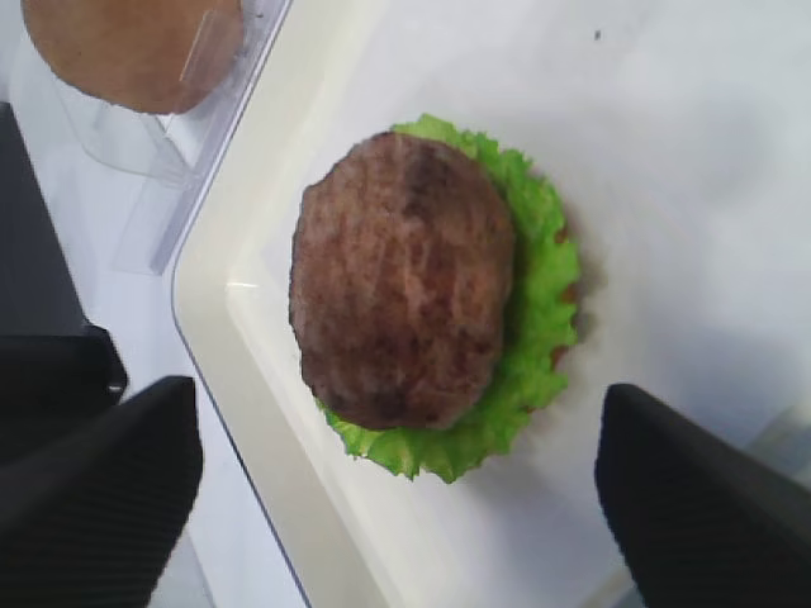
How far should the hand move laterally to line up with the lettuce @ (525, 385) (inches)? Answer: 1.3 in to the right
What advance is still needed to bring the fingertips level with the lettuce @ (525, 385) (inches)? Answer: around 1.7 in
